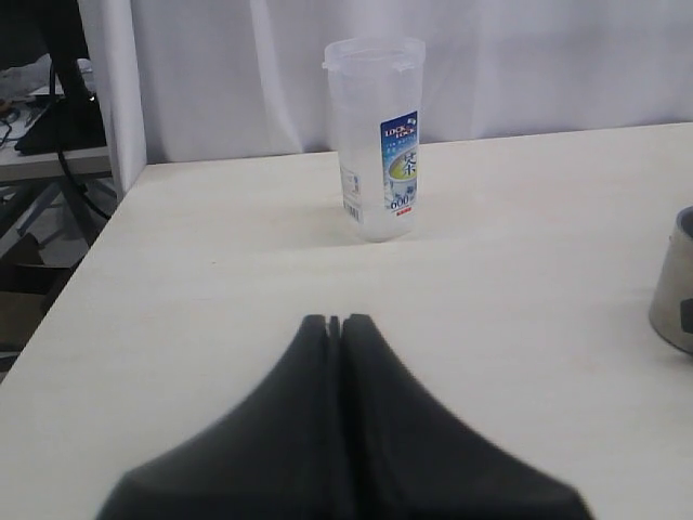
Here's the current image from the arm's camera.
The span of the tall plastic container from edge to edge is 2.7 inches.
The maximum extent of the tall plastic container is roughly 7.1 inches.
